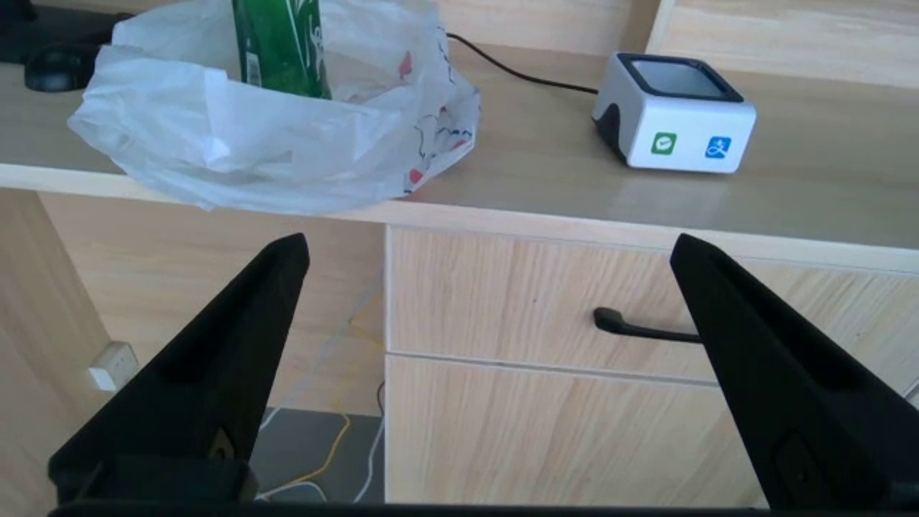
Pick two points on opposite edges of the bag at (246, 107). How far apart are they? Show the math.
Actual size: about 21.5 cm
Edges: (81, 107), (478, 107)
Size in the image = 478 - 81 = 397 px
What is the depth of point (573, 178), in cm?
34.8
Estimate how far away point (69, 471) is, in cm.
6.1
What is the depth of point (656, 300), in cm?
35.7
